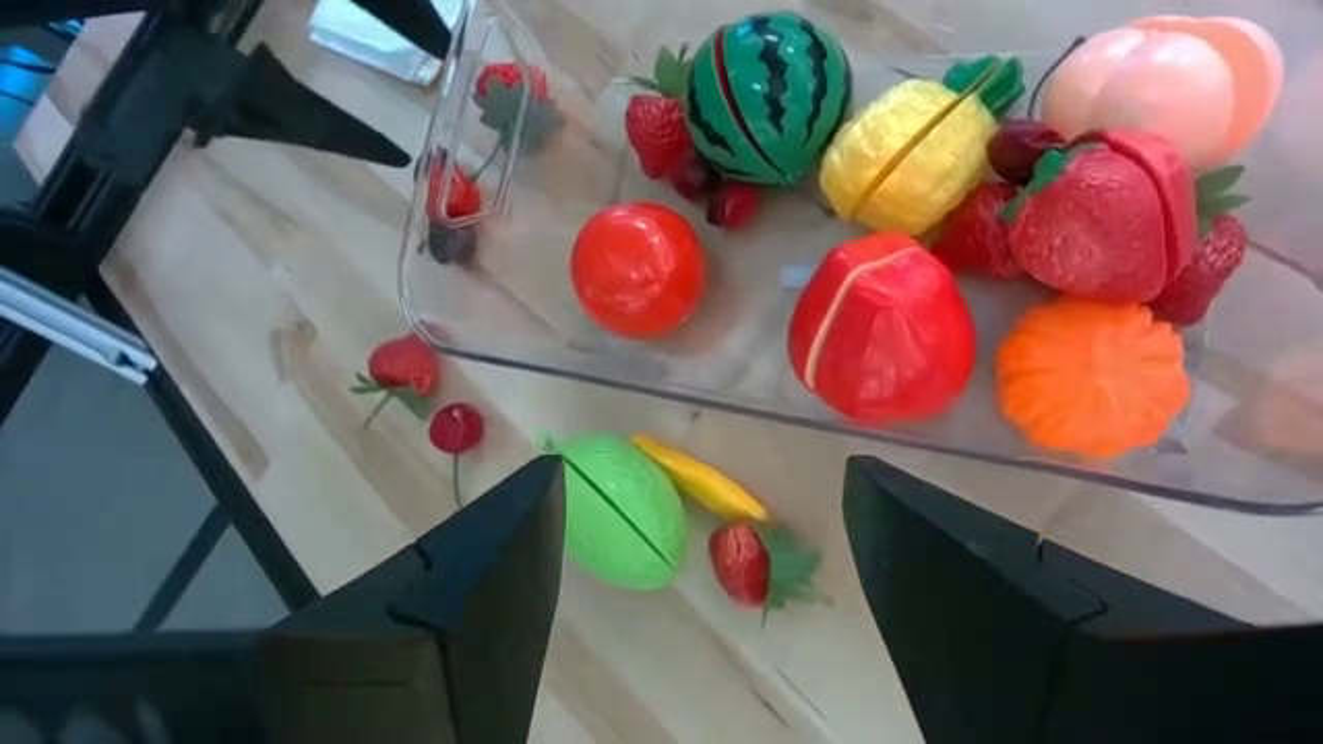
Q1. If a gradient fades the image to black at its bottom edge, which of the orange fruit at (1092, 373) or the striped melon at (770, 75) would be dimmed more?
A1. the orange fruit

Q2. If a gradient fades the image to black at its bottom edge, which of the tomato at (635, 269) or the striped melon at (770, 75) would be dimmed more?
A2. the tomato

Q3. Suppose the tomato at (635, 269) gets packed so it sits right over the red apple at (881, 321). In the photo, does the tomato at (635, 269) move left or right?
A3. right

